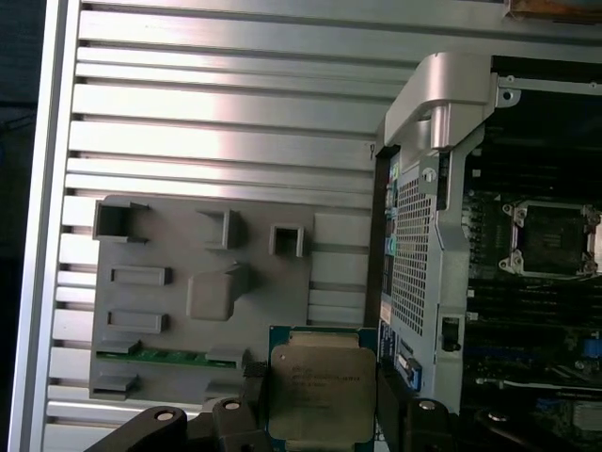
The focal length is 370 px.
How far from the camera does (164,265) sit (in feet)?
1.26

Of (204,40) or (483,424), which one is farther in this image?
(204,40)

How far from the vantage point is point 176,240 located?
38.4 cm

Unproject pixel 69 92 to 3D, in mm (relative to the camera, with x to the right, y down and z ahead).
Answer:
(-245, -146, 394)

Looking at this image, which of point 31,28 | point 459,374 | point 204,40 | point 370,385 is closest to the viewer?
point 370,385

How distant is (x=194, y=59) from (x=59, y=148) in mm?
171

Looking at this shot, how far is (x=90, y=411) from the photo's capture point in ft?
1.27

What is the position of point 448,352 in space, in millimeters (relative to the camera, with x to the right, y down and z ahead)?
(87, 72, 217)

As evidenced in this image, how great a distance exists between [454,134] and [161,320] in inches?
12.25

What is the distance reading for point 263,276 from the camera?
0.38 meters

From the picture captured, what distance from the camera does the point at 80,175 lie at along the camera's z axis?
0.39 m

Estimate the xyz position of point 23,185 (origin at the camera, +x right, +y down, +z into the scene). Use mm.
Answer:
(-935, -148, 1249)

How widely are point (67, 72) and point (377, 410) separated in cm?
44.2

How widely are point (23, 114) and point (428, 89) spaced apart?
137.2 centimetres

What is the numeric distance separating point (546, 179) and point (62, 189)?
49.7 cm

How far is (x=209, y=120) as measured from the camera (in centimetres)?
39.4

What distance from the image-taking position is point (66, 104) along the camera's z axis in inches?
15.48

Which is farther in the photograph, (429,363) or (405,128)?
(405,128)

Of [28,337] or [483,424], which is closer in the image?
[483,424]

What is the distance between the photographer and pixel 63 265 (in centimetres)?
39.3

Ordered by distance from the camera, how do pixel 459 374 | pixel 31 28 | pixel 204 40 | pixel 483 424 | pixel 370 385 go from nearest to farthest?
1. pixel 483 424
2. pixel 370 385
3. pixel 459 374
4. pixel 204 40
5. pixel 31 28

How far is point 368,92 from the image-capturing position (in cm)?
39.4

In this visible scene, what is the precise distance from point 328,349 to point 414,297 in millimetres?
137
